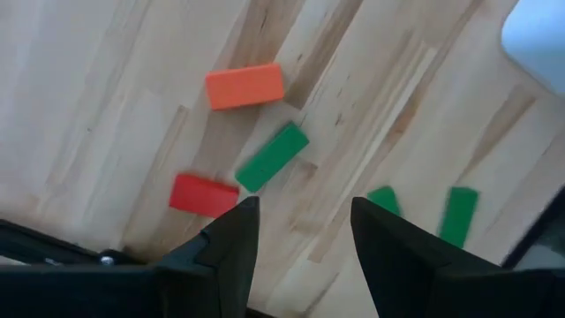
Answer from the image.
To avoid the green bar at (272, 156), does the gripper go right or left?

right

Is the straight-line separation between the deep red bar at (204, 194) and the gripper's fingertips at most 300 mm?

yes

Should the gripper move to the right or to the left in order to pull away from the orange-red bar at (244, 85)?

right

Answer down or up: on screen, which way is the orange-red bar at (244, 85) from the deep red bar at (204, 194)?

up

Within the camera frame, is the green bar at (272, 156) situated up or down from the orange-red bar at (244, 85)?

down

